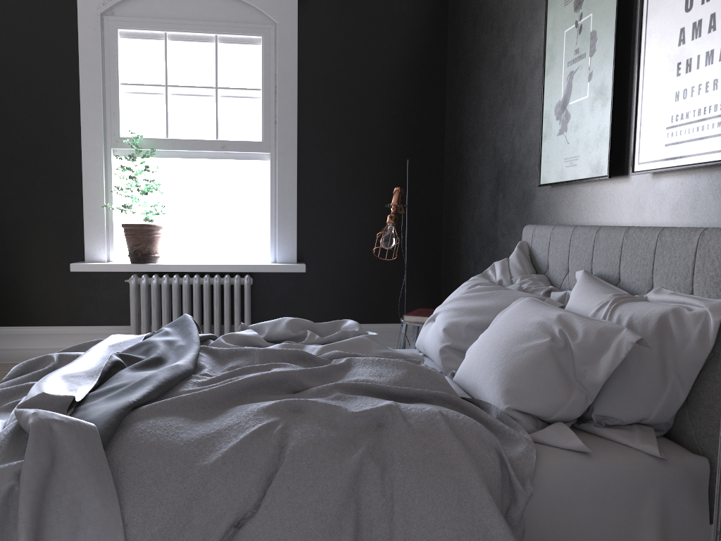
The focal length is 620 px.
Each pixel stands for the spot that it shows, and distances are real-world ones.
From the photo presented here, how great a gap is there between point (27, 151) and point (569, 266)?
15.5ft

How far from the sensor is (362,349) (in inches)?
111

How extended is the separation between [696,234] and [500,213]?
2317 millimetres

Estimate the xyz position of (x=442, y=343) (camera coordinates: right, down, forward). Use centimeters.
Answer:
(39, 29, 296)

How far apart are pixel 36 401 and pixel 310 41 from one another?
4.60 m

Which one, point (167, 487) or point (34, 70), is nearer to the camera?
point (167, 487)

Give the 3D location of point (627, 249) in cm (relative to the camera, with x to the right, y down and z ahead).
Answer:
(108, -13, 252)

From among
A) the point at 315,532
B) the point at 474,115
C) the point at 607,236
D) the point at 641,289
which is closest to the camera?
the point at 315,532

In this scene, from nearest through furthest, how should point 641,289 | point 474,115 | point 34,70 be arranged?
1. point 641,289
2. point 474,115
3. point 34,70

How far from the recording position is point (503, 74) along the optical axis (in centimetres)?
436

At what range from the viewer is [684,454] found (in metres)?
2.02

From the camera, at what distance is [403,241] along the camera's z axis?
594 centimetres

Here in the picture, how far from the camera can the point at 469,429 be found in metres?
1.98

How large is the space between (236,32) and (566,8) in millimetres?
3139

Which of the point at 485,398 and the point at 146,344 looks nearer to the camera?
the point at 485,398

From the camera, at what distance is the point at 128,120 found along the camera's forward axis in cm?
543

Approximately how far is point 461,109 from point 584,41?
2.29 metres

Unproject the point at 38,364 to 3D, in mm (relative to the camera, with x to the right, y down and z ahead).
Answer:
(-1376, 348, 2667)

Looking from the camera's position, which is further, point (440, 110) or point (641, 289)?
point (440, 110)

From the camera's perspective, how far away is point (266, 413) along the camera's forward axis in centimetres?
200

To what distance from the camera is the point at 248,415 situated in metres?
1.99

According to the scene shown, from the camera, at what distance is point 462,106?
5344mm

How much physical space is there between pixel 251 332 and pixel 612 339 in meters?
1.69
